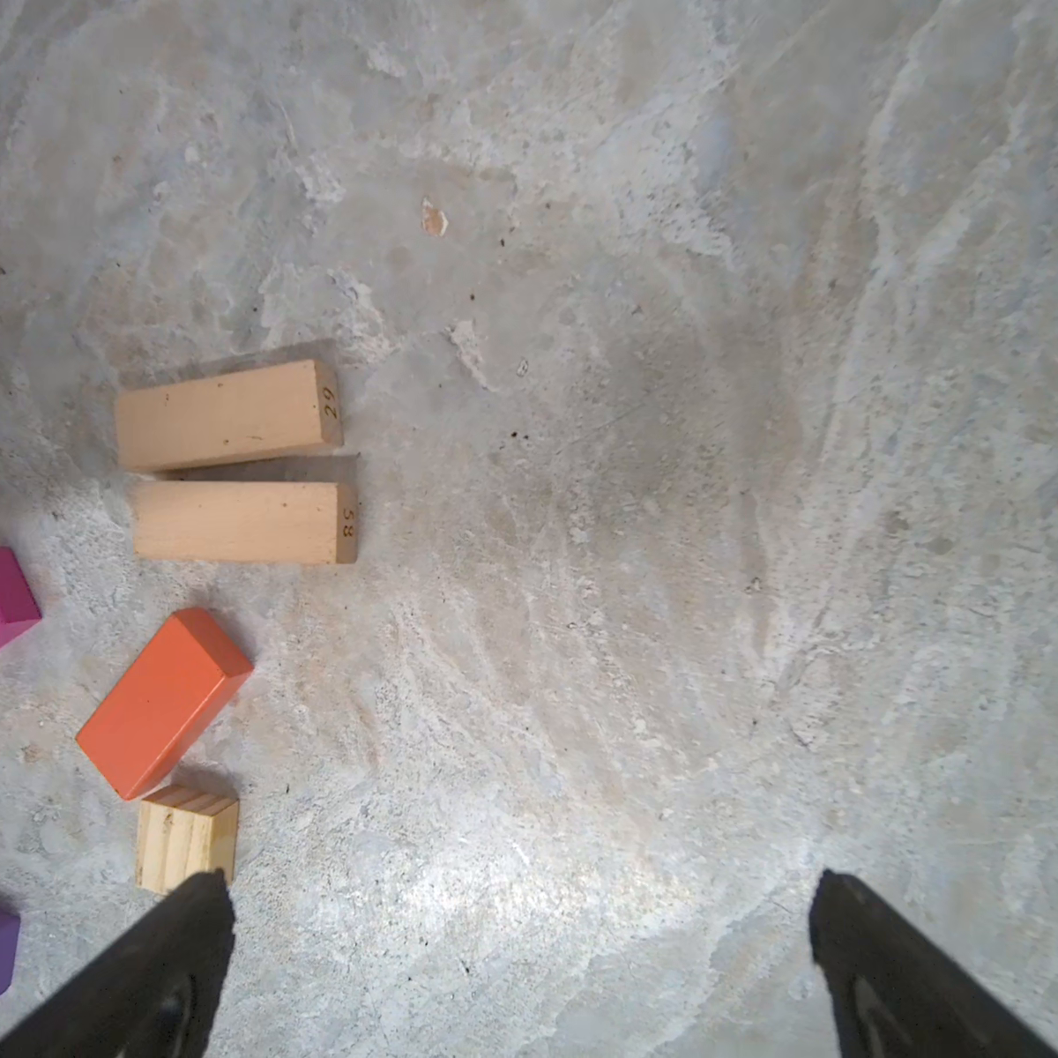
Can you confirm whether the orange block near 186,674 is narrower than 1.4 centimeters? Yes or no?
no

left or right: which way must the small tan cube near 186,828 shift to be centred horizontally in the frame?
right

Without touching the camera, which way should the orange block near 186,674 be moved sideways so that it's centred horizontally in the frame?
right

